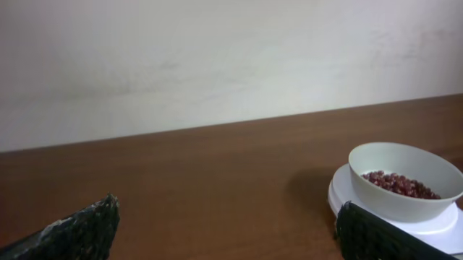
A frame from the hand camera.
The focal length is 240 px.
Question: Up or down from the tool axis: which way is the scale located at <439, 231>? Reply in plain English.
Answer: In gripper coordinates, the vertical direction toward the scale located at <439, 231> is down.

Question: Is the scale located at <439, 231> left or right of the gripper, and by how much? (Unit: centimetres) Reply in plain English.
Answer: The arm's lateral step to align the jaws with the scale located at <439, 231> is 23.9 centimetres right.

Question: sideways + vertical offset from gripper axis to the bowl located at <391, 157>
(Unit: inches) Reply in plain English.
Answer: The alignment correction needed for the bowl located at <391, 157> in the end effector's frame is 9.2 inches right and 4.5 inches down.

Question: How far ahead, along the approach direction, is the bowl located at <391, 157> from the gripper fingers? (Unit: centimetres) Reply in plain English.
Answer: Along the tool axis, the bowl located at <391, 157> sits beyond the tool tip by 21.8 centimetres.

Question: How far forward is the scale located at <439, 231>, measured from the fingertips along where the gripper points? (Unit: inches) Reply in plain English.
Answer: The gripper's remaining advance to be level with the scale located at <439, 231> is 4.7 inches.

